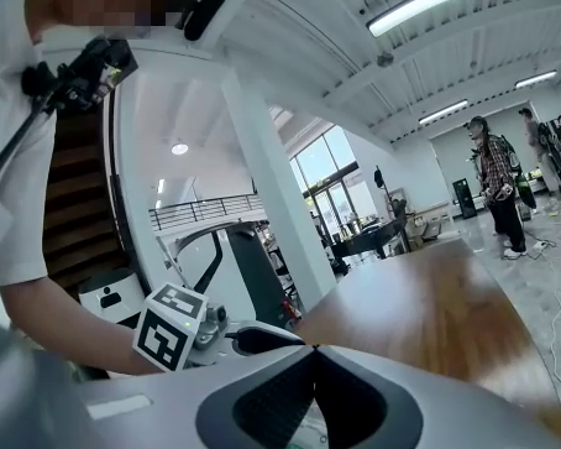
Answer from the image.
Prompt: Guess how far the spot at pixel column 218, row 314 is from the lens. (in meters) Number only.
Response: 0.21

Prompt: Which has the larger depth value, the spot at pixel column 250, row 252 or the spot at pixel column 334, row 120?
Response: spot at pixel column 334, row 120

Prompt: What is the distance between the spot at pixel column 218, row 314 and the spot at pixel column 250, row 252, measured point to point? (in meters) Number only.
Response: 1.31

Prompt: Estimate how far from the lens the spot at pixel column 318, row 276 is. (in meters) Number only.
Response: 1.21

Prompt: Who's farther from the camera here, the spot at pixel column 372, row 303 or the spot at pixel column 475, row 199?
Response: spot at pixel column 475, row 199

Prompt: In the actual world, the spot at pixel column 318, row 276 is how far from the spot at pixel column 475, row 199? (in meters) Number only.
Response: 5.03

